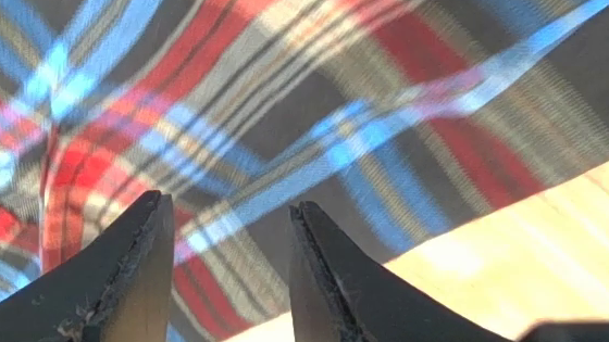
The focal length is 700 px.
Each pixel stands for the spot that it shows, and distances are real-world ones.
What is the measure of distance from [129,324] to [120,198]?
0.556ft

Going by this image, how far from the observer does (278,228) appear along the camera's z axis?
251 millimetres

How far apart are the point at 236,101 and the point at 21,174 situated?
0.295 ft

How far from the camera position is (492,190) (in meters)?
0.235

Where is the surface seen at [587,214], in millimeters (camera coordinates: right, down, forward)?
(91, 14, 238)

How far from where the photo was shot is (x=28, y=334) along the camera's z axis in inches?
2.88

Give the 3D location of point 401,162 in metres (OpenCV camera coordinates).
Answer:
(0.030, -0.003, 0.229)

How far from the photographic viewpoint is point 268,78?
217mm

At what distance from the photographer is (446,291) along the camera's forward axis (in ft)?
0.870

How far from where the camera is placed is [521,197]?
0.236 meters

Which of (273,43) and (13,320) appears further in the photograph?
(273,43)

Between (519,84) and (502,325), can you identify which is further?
(502,325)

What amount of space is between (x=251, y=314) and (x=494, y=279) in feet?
0.306

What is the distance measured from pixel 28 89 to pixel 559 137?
17.1 cm

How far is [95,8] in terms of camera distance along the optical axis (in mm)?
211

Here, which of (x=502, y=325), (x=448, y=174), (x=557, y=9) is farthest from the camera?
(x=502, y=325)

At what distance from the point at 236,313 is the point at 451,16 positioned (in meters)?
0.148

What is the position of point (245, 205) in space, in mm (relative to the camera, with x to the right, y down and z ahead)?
(-21, 12, 248)

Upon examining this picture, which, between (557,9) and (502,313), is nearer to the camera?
(557,9)

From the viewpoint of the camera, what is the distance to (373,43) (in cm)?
20.7

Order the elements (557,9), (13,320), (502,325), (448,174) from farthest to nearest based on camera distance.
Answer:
(502,325)
(448,174)
(557,9)
(13,320)

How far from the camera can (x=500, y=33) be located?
201mm

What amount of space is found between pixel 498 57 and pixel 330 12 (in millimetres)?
50
